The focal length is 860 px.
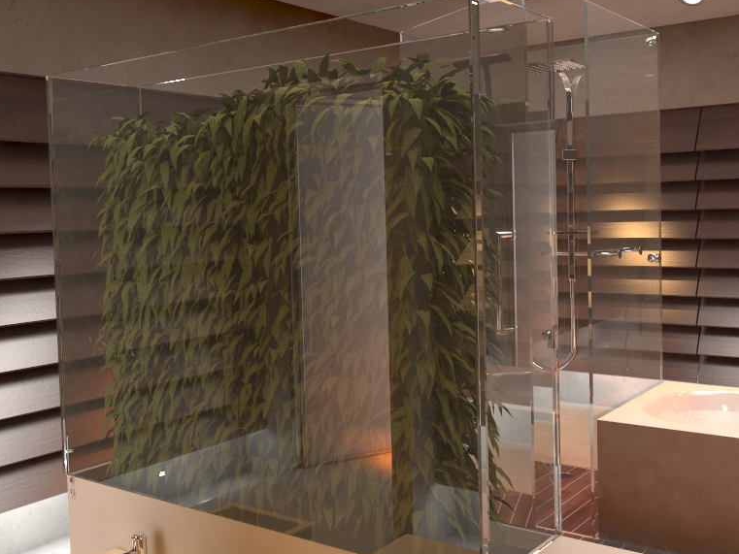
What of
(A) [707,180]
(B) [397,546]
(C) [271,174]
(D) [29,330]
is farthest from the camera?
(A) [707,180]

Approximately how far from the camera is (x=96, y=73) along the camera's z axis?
238cm

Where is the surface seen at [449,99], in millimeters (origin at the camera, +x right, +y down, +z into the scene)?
(160, -358, 1727)

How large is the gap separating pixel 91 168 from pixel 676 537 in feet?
8.48

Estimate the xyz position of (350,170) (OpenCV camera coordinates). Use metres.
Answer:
(-0.04, -0.24, 1.89)

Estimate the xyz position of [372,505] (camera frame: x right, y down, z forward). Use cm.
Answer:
(1, 51, 192)

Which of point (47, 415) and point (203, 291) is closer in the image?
point (203, 291)

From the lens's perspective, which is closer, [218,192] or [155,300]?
[218,192]

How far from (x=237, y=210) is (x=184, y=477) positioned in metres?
0.74

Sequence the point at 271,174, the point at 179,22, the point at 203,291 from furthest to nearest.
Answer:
the point at 179,22 → the point at 203,291 → the point at 271,174

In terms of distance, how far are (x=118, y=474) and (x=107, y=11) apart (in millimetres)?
2368

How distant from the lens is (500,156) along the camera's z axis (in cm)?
176

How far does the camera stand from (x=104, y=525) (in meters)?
2.52

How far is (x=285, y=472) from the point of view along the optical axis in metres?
2.07

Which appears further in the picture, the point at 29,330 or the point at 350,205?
the point at 29,330

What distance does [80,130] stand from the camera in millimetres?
2446

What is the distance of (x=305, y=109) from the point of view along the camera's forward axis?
1948 mm

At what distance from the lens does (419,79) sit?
1.76 metres

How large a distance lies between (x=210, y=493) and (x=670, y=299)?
171 inches

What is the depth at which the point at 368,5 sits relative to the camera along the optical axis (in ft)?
15.3

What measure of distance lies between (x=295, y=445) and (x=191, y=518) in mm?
451

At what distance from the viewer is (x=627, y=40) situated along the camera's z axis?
3.82 metres

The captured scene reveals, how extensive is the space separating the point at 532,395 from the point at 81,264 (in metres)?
1.36
